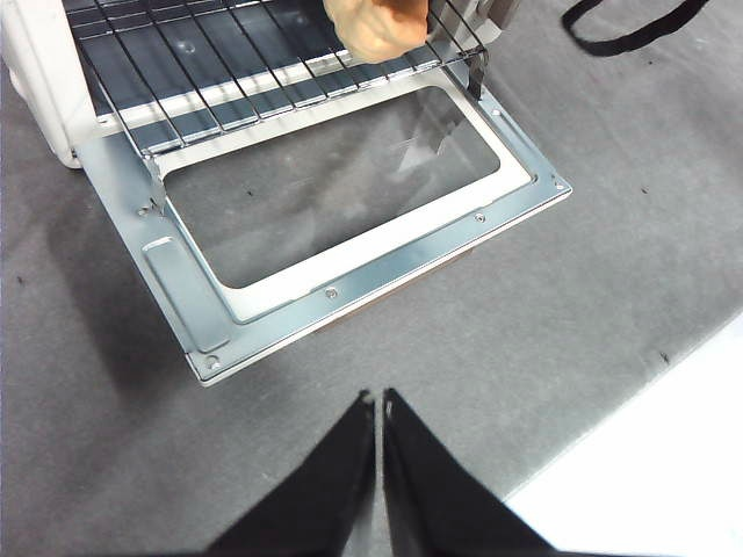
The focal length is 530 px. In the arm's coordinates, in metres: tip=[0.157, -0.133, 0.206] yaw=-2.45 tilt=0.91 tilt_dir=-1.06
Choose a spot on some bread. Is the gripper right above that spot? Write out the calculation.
Bread: pixel (374, 26)
Spot straight below the gripper: (305, 499)
Offset right in the image ~ 0.014 m
Offset up in the image ~ 0.249 m
Image right, in the arm's axes = (cos(yaw), sin(yaw)) = (cos(-2.45), sin(-2.45)) = (-0.770, -0.638)
Image up, in the arm's axes = (-sin(yaw), cos(yaw)) = (0.638, -0.770)
Move = offset right * image right + offset up * image up = 0.014 * (-0.770, -0.638) + 0.249 * (0.638, -0.770) = (0.148, -0.201) m
Goal = tip + move = (0.157, -0.133) + (0.148, -0.201) = (0.305, -0.334) m
Distance to move = sqrt(0.148**2 + (-0.201)**2) = 0.250 m
Lined up (within 0.02 m)? 0.250 >= 0.02, so no
